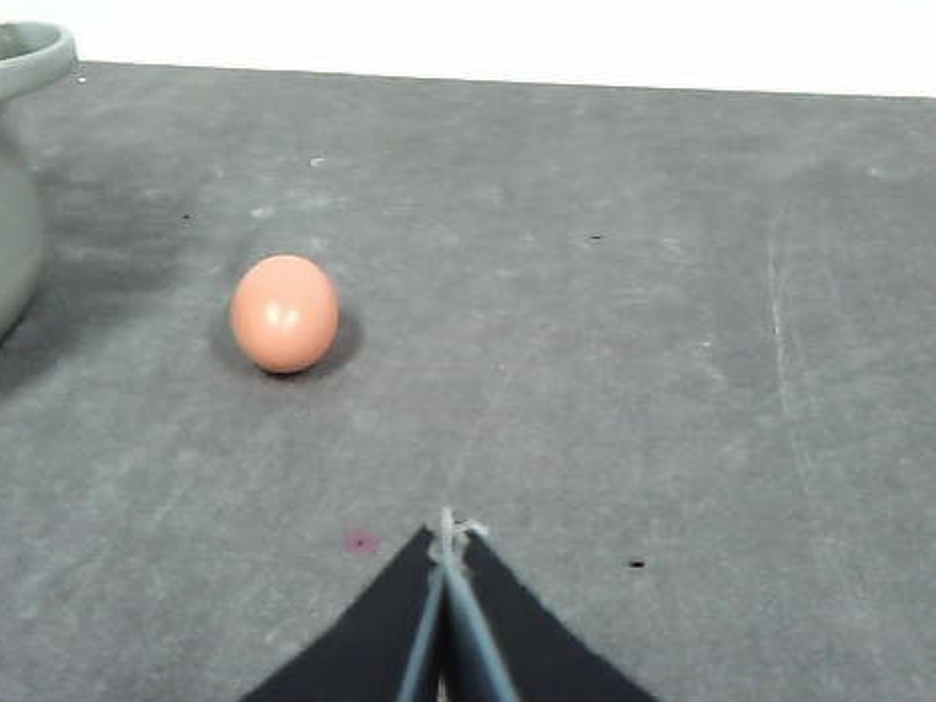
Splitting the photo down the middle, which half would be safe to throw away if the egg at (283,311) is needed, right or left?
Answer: Right.
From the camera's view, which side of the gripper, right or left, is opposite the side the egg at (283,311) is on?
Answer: Right.
